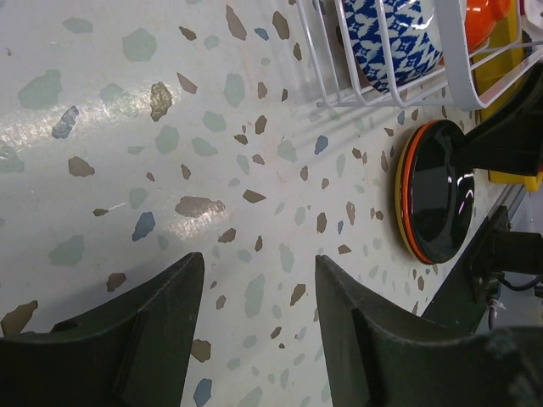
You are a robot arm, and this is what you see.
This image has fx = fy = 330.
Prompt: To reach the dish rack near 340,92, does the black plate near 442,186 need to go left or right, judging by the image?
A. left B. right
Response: A

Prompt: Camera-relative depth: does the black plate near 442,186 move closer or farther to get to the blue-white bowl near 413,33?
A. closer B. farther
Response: A

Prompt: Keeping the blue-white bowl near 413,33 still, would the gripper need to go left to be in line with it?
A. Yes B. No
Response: B

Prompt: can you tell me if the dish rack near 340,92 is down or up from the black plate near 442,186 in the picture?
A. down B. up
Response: B

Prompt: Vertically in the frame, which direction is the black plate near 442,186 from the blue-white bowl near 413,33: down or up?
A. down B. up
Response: A

